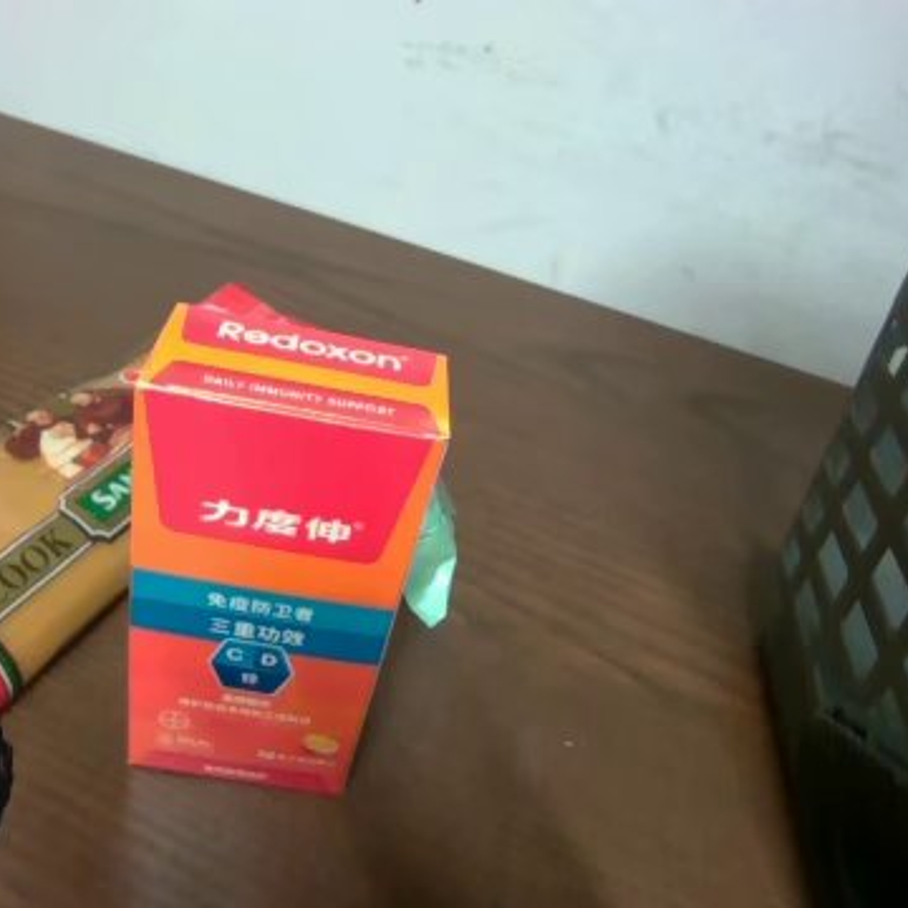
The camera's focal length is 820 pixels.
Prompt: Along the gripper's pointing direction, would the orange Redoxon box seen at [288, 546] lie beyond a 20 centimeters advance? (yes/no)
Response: no

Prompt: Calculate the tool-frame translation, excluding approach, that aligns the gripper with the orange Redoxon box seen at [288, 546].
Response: 2.6 centimeters left and 3.4 centimeters down

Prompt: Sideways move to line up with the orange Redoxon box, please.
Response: 2.6 centimeters left

